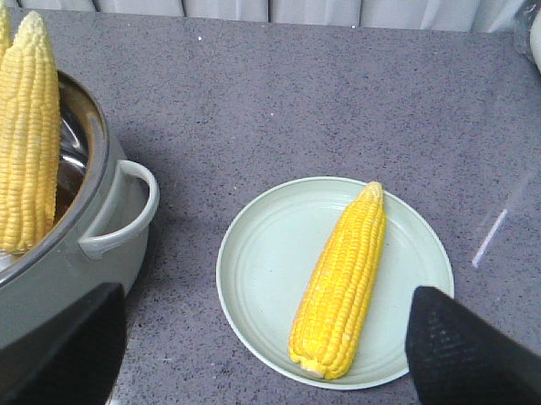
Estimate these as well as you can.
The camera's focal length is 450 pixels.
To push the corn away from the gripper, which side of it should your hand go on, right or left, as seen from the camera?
Left.
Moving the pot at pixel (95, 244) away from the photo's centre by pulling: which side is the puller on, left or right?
Left.
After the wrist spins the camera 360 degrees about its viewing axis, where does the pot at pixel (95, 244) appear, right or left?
Left.
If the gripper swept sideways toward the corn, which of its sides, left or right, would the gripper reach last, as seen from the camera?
Right.
